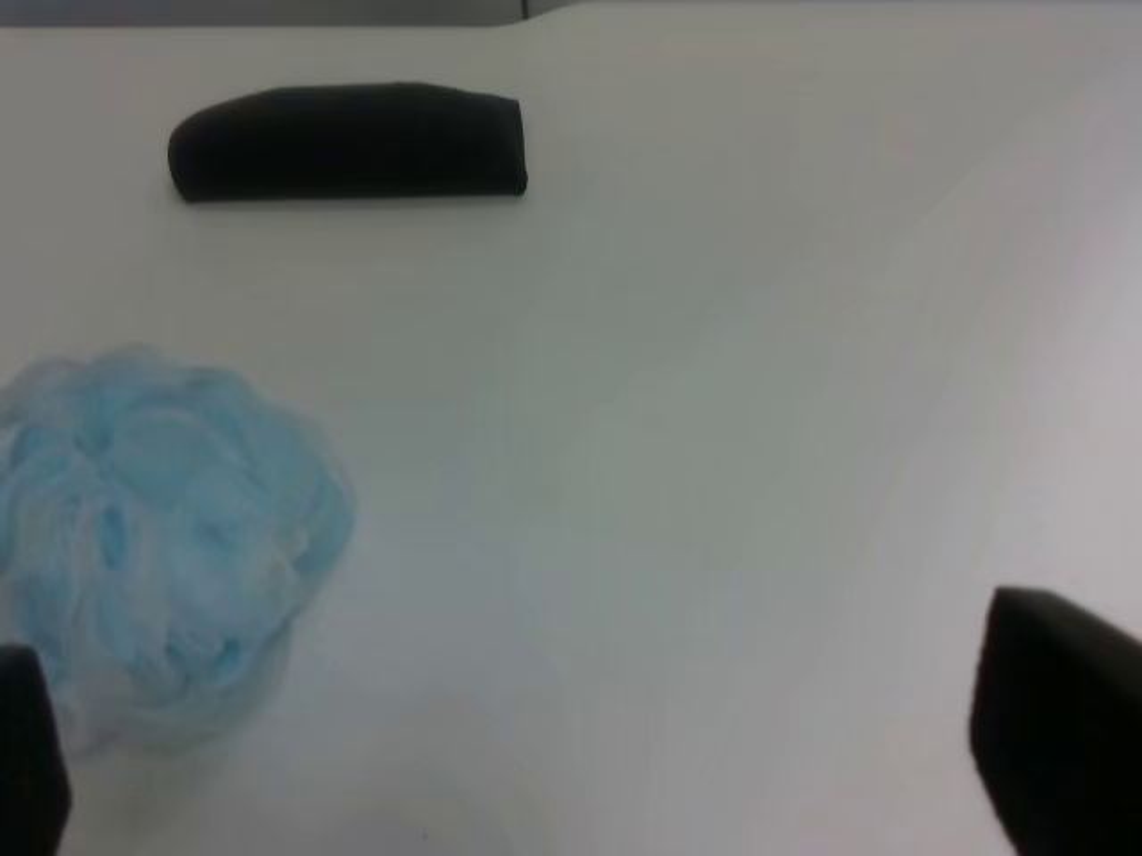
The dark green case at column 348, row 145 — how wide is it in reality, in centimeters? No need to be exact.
Around 5 centimeters across.

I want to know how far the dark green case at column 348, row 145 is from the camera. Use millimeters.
520 millimeters or so.

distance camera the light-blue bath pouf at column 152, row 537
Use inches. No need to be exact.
The depth is 13 inches.

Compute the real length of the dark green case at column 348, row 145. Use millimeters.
close to 169 millimeters

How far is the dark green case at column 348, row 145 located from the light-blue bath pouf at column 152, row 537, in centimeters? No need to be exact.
roughly 26 centimeters

